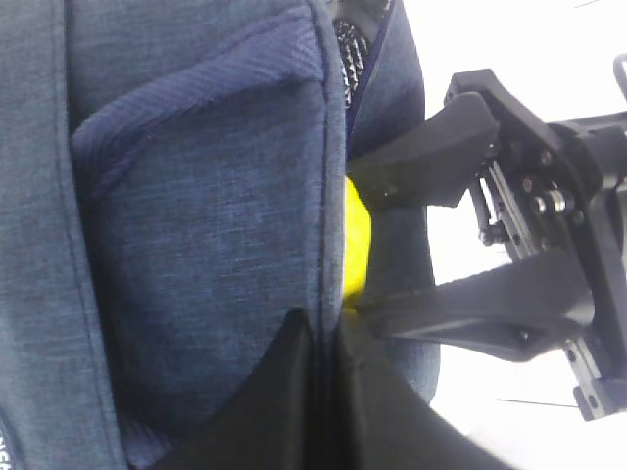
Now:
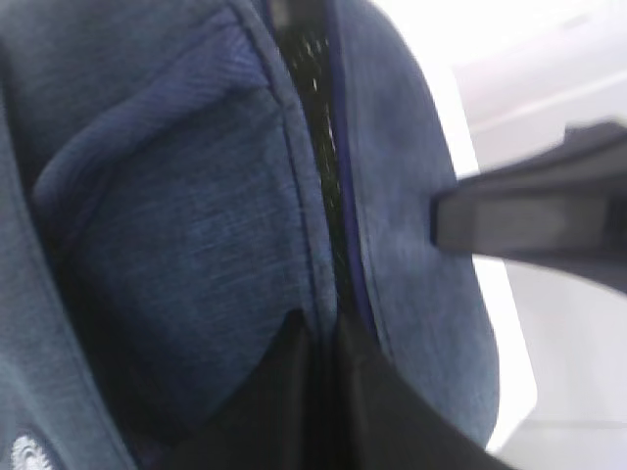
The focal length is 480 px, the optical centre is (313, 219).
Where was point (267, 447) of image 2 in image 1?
on the gripper
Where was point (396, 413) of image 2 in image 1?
on the gripper
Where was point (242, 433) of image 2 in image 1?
on the gripper
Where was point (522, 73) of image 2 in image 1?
[534, 59]
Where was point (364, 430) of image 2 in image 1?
on the gripper
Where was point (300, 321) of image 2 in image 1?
on the gripper
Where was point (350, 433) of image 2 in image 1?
on the gripper
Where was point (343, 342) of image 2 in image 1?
on the gripper
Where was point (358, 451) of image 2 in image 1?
on the gripper
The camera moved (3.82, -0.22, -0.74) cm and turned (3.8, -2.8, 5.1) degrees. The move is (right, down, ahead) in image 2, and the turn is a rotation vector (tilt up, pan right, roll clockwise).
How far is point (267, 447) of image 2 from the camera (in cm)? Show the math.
Match in image 1: it moves with the camera, so can't triangulate
Estimated depth ≈ 6.6 cm
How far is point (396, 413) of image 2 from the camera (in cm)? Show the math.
Match in image 1: it moves with the camera, so can't triangulate
Estimated depth ≈ 7.5 cm
